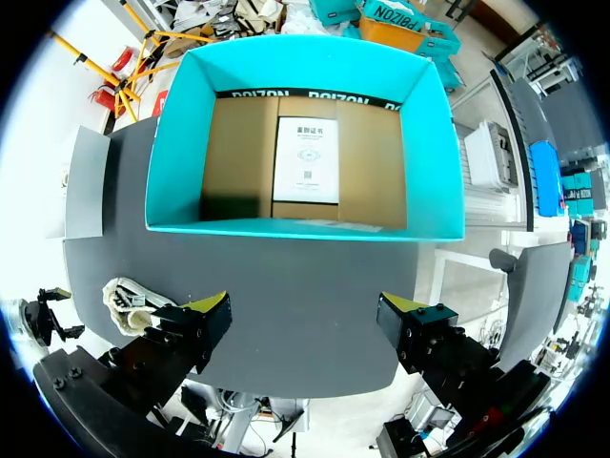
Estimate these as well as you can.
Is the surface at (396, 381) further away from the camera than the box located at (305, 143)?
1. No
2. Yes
2.
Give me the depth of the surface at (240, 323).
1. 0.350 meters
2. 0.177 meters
1.
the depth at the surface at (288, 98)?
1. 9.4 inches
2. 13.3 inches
2.
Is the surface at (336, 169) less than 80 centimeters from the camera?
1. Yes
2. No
1.
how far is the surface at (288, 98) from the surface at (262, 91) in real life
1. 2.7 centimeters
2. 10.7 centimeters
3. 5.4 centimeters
3.
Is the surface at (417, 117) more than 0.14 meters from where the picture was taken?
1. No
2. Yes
2.
